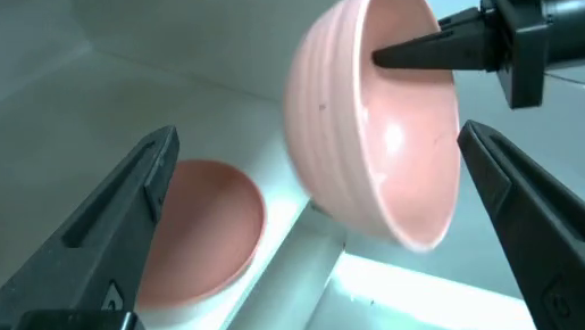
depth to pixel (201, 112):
0.511 m
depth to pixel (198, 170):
0.396 m
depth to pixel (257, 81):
0.503 m
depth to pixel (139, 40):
0.553 m
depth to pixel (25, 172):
0.433 m
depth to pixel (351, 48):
0.179 m
